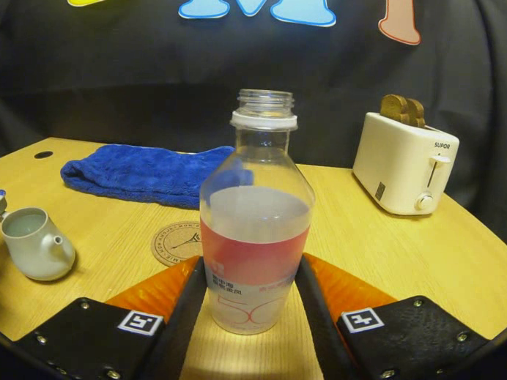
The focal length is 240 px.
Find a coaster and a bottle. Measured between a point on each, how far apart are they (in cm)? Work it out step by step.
Coaster: pixel (174, 246), depth ≈ 22.3 cm
Bottle: pixel (256, 193), depth ≈ 9.8 cm
Difference across the image ≈ 12.0 cm
Depth difference = 22.3 - 9.8 = 12.5 cm
Total distance = √(difference across the image² + depth difference²) = √(12.0² + 12.5²) = 17.3 cm
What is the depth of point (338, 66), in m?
0.466
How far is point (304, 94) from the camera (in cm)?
49.6
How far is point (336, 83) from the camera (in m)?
0.480
